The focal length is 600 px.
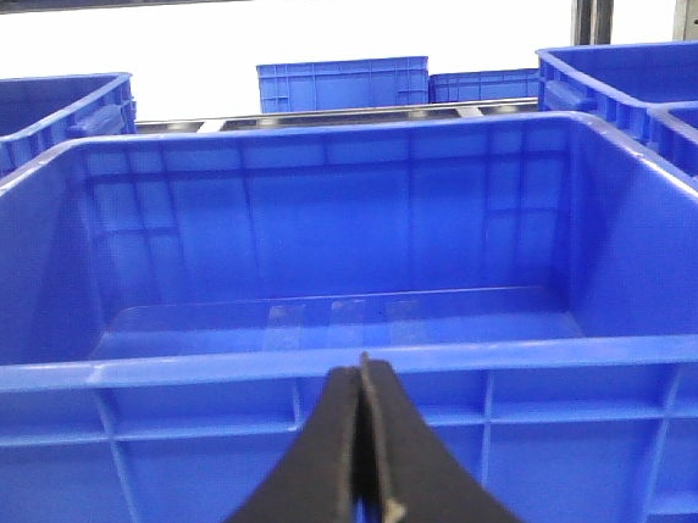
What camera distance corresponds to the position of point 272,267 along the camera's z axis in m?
0.539

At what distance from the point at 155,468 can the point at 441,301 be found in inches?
13.65

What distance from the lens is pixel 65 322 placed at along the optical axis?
1.503 ft

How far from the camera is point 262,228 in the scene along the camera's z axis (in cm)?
52.1

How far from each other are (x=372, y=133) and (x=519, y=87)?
1.473 metres

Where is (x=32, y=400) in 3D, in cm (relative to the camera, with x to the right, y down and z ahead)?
(-11.2, 4.9, 21.6)

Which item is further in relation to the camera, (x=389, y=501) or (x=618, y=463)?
(x=618, y=463)

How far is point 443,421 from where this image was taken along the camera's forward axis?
0.713 feet

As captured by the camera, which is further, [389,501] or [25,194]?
[25,194]

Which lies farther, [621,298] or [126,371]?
[621,298]

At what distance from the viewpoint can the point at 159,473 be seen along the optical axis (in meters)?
0.234

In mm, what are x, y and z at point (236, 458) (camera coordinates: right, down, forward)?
(-43, 75, 231)

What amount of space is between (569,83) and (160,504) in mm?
601

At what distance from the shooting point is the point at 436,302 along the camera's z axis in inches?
21.23

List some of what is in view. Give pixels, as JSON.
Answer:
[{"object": "box", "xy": [330, 370]}]

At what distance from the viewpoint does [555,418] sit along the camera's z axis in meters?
0.219

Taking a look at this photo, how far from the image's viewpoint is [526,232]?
528 millimetres

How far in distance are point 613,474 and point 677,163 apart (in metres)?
0.289
